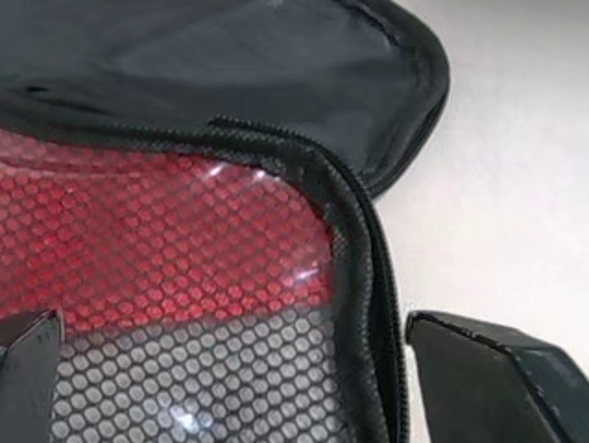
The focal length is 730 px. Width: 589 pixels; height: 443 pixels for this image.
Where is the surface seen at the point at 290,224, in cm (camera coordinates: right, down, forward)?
(-0.1, 0.1, 18.1)

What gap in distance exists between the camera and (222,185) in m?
0.186

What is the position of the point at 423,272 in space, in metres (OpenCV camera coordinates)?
(0.033, 0.014, 0.199)

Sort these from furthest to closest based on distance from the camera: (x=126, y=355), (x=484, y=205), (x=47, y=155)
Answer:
(x=484, y=205) > (x=47, y=155) > (x=126, y=355)

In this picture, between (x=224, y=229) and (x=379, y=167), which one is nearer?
(x=224, y=229)

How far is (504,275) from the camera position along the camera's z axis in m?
0.203

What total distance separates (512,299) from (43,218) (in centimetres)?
12.1

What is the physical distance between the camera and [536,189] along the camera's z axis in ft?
0.755

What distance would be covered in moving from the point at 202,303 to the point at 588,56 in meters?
0.194

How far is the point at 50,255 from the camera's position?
6.39 inches

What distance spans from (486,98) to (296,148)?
9.7cm

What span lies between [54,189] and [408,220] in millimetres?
98

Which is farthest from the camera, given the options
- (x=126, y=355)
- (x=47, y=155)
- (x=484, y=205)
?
(x=484, y=205)

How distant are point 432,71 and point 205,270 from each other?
123 millimetres

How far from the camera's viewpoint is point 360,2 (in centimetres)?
27.3

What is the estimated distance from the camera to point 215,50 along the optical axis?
0.245 metres

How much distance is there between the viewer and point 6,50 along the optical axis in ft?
0.744

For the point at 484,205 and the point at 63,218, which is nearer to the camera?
the point at 63,218

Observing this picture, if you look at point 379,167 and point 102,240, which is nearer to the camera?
point 102,240

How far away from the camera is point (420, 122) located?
23.6cm

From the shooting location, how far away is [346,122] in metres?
0.229

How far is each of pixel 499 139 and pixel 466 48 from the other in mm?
51

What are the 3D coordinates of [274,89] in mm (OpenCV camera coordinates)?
(-7, -41, 236)
